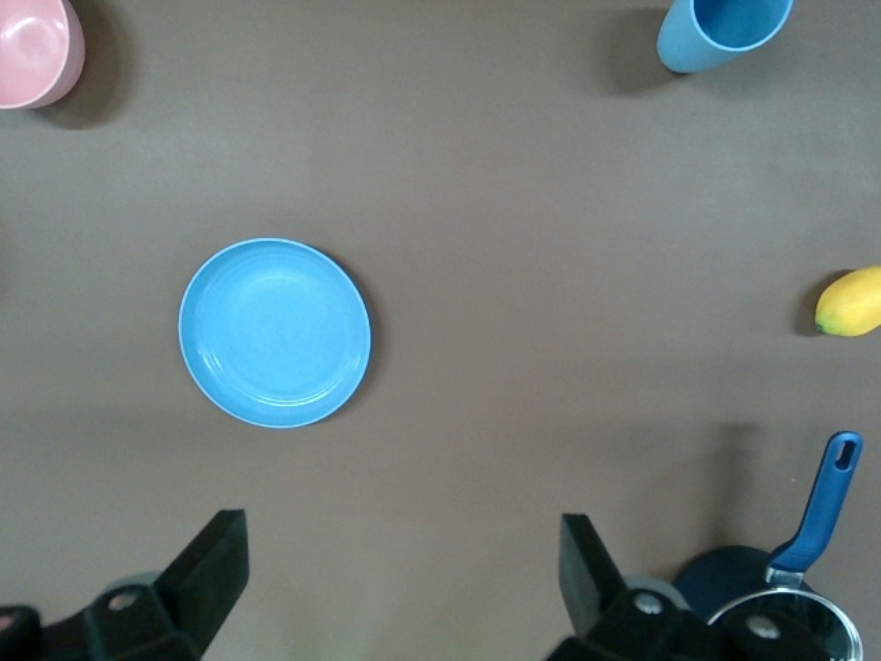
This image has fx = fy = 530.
Compute the position of the blue handle relative to the camera in millimetres. Axis convention: x right, y down, z forward. 351, 208, 511
Where would the blue cup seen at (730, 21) be in the camera's coordinate system (x right, y down, z forward)? Give x, y, z in millimetres. 260, -283, 479
